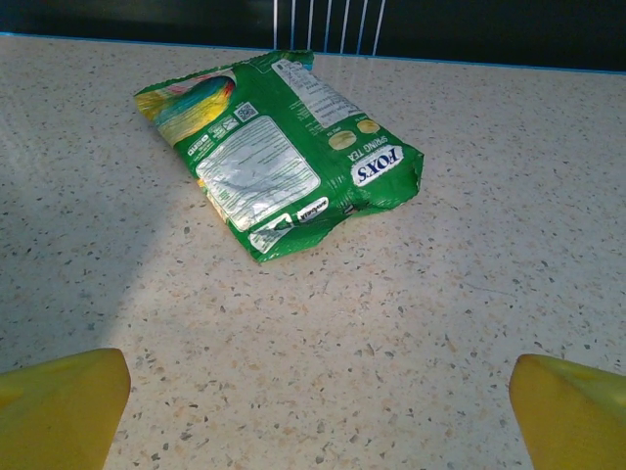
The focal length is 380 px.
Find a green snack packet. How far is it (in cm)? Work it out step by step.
Pixel: (286, 157)
Edges: (207, 196), (341, 95)
Size in pixels = √((341 − 207)² + (196 − 95)²) = 168 px
True size ≈ 11.1 cm
Depth = focal length × true size / size in pixels = 380 × 11.1 / 168 = 25.1 cm
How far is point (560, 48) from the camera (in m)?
0.440
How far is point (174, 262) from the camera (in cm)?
20.3
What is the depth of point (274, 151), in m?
0.231
